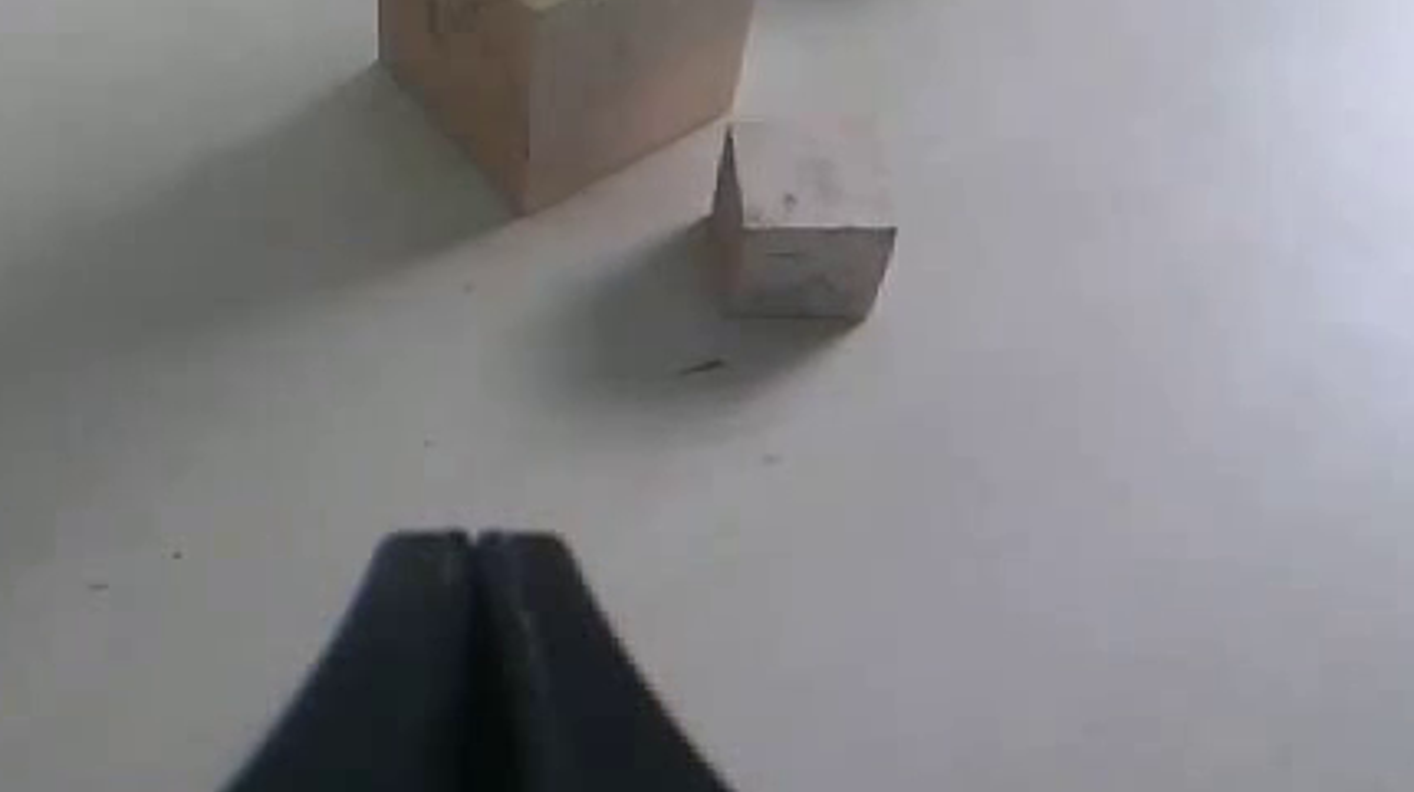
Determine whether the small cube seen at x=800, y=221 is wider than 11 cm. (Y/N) N
